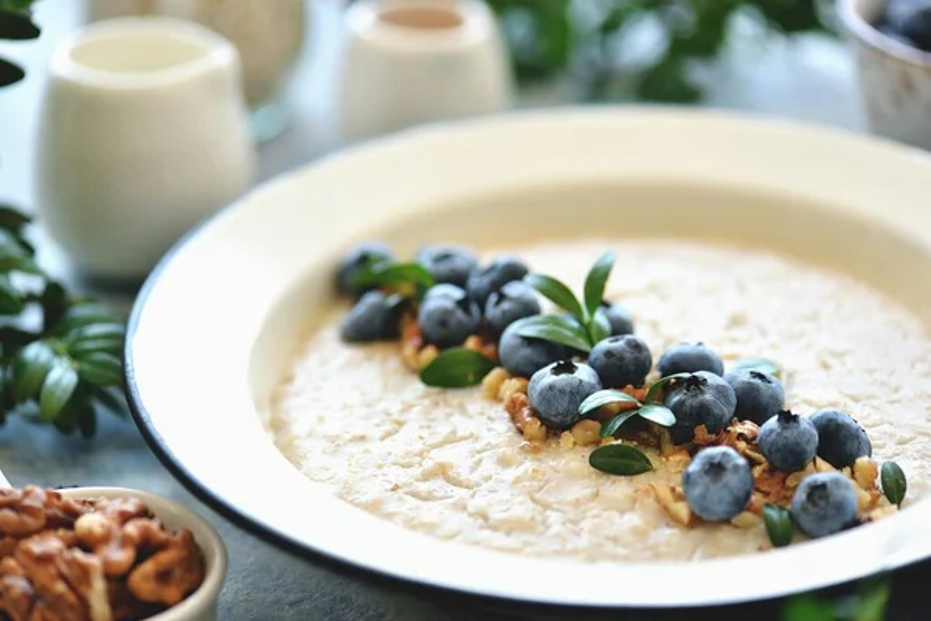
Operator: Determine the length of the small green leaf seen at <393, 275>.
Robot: 20 millimeters
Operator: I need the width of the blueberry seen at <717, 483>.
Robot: 15 millimeters
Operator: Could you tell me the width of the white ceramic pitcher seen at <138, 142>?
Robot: 61 millimeters
